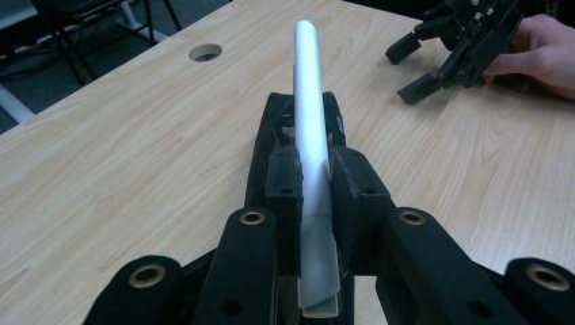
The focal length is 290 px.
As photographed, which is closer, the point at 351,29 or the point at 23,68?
the point at 351,29

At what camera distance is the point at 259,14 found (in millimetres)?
501

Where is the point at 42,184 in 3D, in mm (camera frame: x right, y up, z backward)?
(-250, -24, -299)

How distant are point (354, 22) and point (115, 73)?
1.210 feet

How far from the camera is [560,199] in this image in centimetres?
25.9

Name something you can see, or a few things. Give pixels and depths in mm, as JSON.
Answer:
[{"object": "white tube", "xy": [308, 114], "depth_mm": 136}]

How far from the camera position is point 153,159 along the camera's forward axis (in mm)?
312

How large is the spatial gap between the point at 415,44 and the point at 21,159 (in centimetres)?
48.3

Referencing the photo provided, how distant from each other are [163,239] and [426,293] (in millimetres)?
245

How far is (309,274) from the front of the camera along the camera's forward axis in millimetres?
88

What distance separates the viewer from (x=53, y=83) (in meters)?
1.383

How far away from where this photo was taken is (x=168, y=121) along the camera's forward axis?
347mm

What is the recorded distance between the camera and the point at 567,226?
0.243 meters

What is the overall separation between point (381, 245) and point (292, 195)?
2.7cm

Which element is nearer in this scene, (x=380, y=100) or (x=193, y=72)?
(x=380, y=100)

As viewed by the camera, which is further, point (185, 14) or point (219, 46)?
point (185, 14)

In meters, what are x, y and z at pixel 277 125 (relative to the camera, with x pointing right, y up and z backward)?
(-0.007, 0.030, -0.241)

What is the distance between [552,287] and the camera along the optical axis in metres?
0.054
